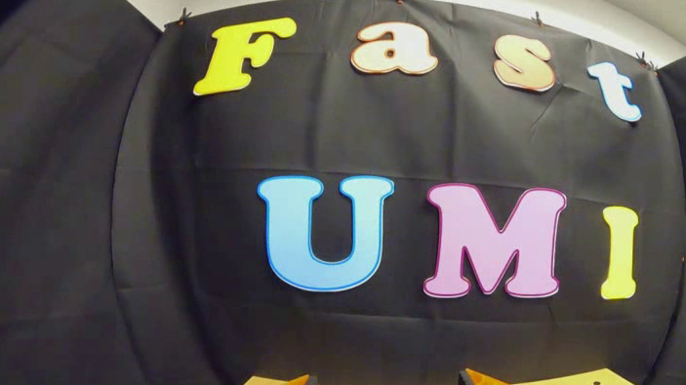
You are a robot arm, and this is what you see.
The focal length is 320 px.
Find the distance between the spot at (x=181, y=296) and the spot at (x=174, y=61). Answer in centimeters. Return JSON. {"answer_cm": 92.1}
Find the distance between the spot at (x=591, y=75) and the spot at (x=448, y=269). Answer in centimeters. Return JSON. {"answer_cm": 86.9}
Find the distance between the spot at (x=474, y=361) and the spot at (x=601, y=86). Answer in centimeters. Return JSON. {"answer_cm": 105.1}
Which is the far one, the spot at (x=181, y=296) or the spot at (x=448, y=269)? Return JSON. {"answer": "spot at (x=181, y=296)"}
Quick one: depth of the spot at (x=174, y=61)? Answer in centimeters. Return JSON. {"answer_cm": 93.4}
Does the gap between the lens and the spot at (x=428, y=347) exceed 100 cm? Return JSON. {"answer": false}
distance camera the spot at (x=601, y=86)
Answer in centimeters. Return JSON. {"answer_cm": 69.9}
